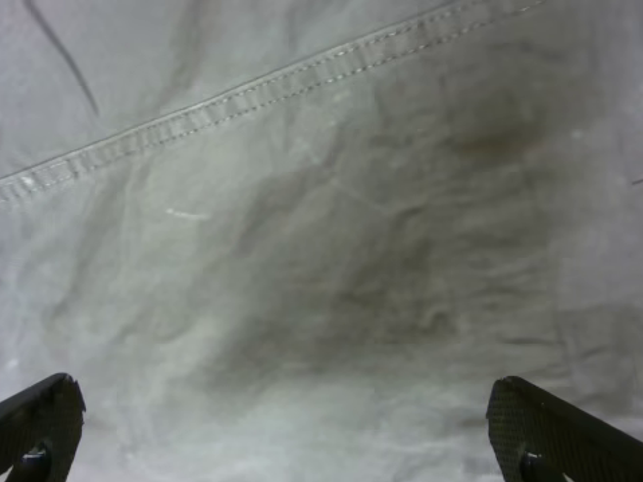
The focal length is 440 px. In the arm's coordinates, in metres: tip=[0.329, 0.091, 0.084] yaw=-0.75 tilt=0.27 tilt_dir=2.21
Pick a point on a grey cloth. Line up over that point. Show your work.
Grey cloth: at (367, 236)
Going straight down, the gripper lands at: (346, 243)
Offset right in the image ≈ 0.008 m
Offset up in the image ≈ 0.005 m
Image right, in the arm's axes = (cos(yaw), sin(yaw)) = (cos(-0.75), sin(-0.75)) = (0.732, -0.682)
Image up, in the arm's axes = (-sin(yaw), cos(yaw)) = (0.682, 0.732)
Move = offset right × image right + offset up × image up = 0.008 × (0.732, -0.682) + 0.005 × (0.682, 0.732) = (0.009, -0.002) m
New position = tip + move = (0.329, 0.091) + (0.009, -0.002) = (0.338, 0.089) m
Distance to move = √(0.009² + (-0.002)²) = 0.009 m
Lined up already (within 0.02 m)? 0.009 < 0.02, so yes
